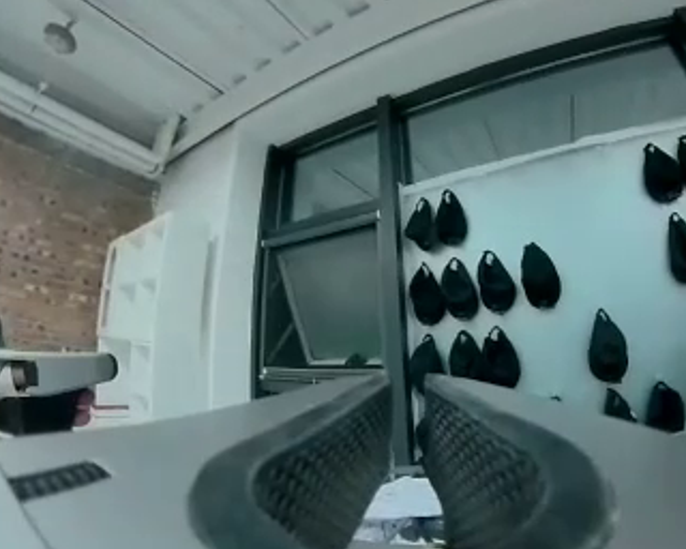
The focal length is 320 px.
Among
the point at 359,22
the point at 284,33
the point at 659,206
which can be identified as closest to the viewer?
the point at 659,206

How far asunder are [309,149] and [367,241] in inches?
35.61

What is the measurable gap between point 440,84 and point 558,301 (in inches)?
50.92

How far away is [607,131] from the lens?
1080 millimetres

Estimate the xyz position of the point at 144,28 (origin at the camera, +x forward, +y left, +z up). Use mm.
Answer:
(1499, 1257, 1362)

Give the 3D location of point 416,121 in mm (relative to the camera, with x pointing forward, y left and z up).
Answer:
(1744, -420, 910)

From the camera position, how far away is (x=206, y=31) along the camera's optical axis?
1.551 meters

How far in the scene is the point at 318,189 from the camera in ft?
7.014

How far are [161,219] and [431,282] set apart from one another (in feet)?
4.784

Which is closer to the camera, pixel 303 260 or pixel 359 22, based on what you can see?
pixel 359 22

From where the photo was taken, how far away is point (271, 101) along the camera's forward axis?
188.4 centimetres

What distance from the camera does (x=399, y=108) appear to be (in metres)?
1.706

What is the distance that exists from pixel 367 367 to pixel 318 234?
780 millimetres

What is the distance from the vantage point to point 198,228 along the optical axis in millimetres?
1771

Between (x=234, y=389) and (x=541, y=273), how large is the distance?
165.7 cm

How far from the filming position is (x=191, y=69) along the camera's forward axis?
185.6cm

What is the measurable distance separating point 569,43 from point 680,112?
665mm

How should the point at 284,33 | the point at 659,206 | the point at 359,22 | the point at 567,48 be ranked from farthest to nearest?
the point at 284,33 > the point at 359,22 > the point at 567,48 > the point at 659,206

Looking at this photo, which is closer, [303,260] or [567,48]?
[567,48]

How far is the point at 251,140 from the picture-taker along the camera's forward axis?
2103 mm

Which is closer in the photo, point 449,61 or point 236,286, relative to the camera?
point 449,61

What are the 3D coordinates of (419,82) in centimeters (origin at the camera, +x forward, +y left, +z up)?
(155.1, -39.2, 105.8)

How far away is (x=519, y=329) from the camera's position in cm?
119.2
